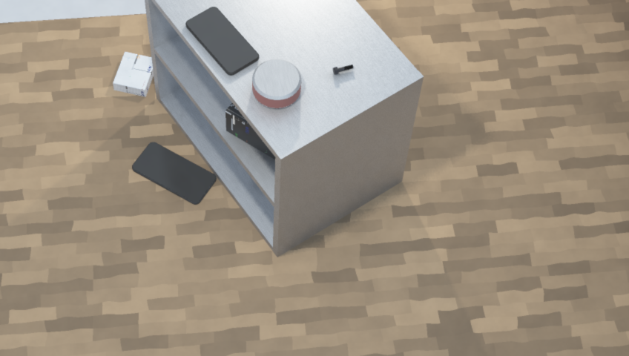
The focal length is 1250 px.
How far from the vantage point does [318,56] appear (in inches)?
87.31

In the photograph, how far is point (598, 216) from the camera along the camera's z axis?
250.7 centimetres

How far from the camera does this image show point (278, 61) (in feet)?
7.108

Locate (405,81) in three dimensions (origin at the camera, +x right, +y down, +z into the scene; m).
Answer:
(0.160, -0.169, 2.198)

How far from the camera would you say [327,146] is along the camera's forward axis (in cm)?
218.3

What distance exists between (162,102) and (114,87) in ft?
0.360

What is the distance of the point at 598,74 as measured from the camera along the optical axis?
2.681 metres

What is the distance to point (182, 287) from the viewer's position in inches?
94.12

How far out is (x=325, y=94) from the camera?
2178 millimetres

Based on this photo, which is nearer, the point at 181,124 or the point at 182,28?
the point at 182,28

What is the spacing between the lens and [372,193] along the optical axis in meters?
2.479

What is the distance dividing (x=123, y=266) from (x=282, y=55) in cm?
53.2

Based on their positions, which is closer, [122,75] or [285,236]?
[285,236]

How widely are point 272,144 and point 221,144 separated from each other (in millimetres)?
428

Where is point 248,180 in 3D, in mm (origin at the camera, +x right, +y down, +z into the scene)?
(-131, 5, 2496)

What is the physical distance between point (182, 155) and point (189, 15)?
14.97 inches

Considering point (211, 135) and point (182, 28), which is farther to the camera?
point (211, 135)

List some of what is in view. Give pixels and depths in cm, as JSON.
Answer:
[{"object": "box", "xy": [134, 74], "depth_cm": 259.9}]
